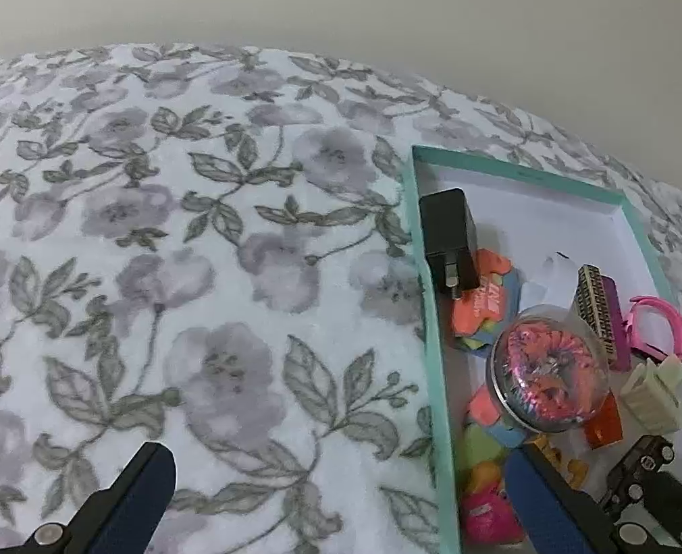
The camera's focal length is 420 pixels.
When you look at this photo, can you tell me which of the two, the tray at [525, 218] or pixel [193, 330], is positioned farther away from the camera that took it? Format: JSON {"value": "tray at [525, 218]"}
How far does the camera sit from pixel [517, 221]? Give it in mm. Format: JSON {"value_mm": 316}
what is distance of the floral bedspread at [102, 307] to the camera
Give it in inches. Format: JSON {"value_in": 9.0}
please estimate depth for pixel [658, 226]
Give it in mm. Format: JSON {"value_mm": 369}
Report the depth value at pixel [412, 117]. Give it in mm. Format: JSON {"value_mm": 383}
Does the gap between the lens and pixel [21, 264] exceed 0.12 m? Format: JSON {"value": true}
